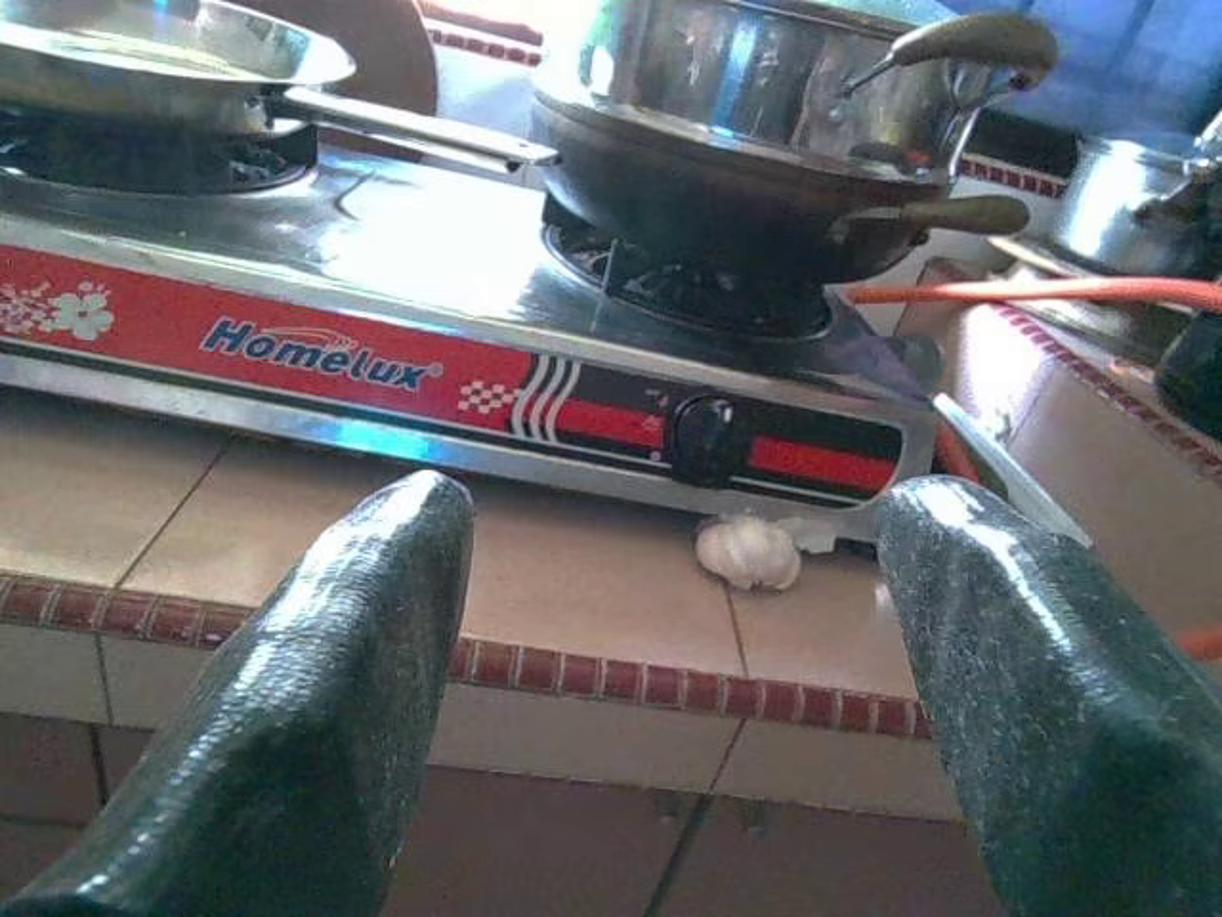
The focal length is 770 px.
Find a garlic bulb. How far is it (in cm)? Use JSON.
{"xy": [749, 551], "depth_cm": 39.9}
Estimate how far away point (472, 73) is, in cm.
71.6
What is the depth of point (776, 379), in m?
0.424
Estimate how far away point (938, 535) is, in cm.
8.7
